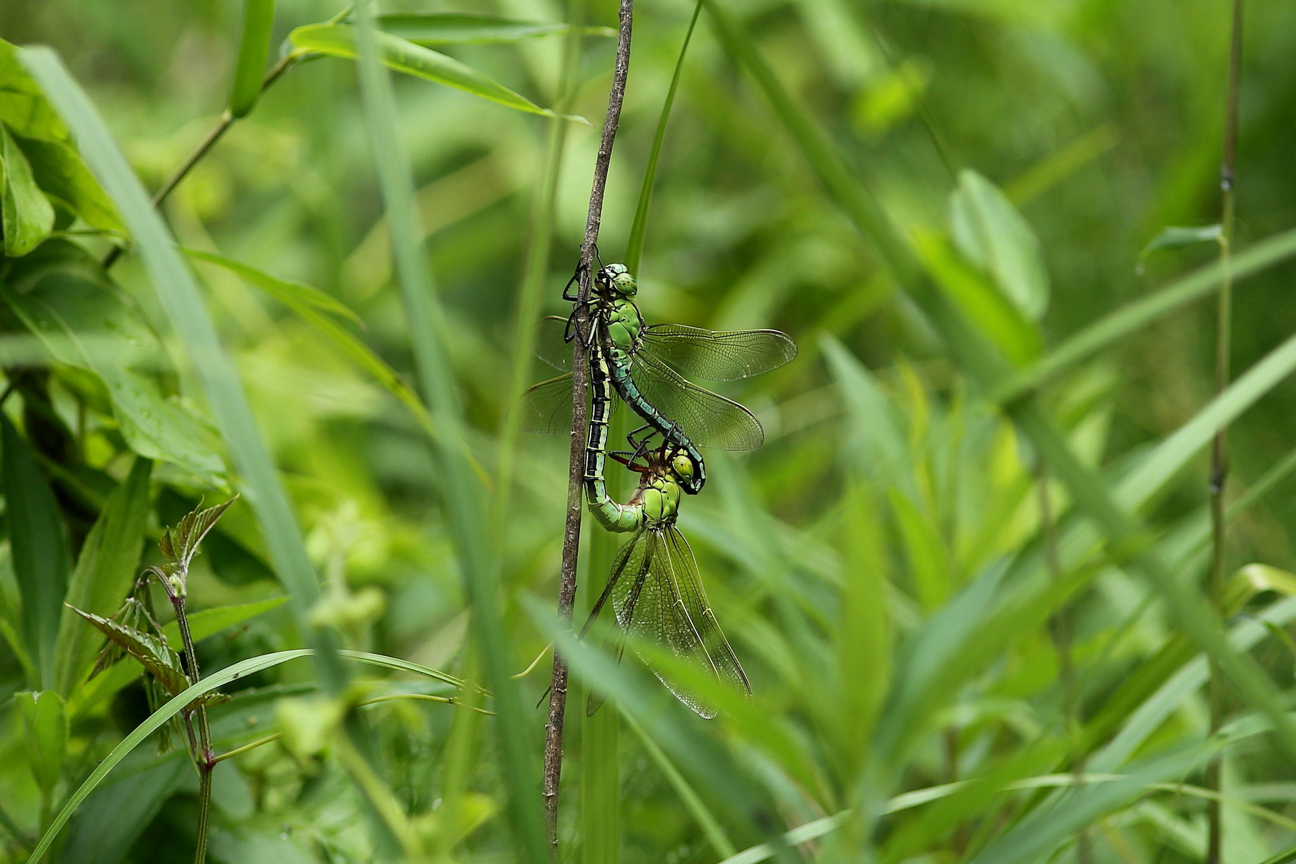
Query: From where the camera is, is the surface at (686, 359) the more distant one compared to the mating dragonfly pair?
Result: yes
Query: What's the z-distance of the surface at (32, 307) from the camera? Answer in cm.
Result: I'd estimate 22.0 cm.
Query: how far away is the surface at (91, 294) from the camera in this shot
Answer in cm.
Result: Its depth is about 22.8 cm.
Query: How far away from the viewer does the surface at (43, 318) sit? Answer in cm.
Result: Estimated at 21.9 cm.
